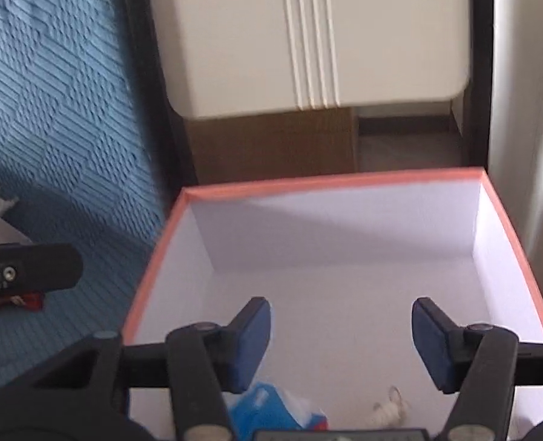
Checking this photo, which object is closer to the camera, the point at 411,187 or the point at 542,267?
the point at 411,187

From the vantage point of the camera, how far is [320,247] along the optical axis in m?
0.477

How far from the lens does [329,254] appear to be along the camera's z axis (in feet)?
1.582

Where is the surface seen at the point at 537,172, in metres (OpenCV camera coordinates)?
(0.373, -0.067, 0.553)

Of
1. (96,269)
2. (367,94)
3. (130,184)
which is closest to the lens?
(367,94)

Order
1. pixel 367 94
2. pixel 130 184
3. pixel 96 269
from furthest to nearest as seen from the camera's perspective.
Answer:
pixel 96 269, pixel 130 184, pixel 367 94

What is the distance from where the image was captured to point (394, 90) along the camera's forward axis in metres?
0.398

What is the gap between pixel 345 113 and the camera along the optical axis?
93.1 centimetres

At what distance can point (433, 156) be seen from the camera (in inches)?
46.52

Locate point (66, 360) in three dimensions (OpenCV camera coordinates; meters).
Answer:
(-0.042, 0.028, 0.081)

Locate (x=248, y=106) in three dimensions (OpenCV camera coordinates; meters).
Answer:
(-0.024, -0.110, 0.428)

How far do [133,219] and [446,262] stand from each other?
0.367 m

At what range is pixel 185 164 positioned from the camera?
1.549ft

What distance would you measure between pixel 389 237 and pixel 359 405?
179 mm

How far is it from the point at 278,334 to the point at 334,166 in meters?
0.614

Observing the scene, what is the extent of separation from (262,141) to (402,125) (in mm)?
569

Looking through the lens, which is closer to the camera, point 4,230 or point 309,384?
point 309,384

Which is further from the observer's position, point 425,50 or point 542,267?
point 542,267

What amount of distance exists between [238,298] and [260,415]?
18.4 cm

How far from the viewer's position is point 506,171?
2.413ft

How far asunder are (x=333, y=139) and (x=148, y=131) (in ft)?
1.890

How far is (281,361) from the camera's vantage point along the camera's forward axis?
1.360 ft

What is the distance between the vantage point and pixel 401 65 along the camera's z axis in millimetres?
383
